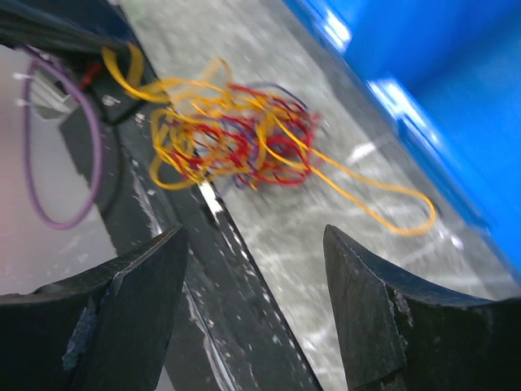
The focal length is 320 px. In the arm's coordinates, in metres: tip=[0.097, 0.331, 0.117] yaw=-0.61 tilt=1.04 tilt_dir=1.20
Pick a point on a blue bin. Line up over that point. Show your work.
Blue bin: pixel (438, 63)
Going straight down, the gripper lands at: (312, 232)
Offset right in the image ≈ 0.092 m
Offset up in the image ≈ 0.113 m
Image right, in the arm's axes = (cos(yaw), sin(yaw)) = (cos(-0.61), sin(-0.61)) = (0.820, -0.573)
Image up, in the arm's axes = (-sin(yaw), cos(yaw)) = (0.573, 0.820)
Move = offset right × image right + offset up × image up = 0.092 × (0.820, -0.573) + 0.113 × (0.573, 0.820) = (0.140, 0.040) m
Target = tip + move = (0.097, 0.331) + (0.140, 0.040) = (0.237, 0.371) m
Length of the move = √(0.140² + 0.040²) = 0.146 m
Lined up before moving (within 0.02 m)? 0.146 ≥ 0.02, so no
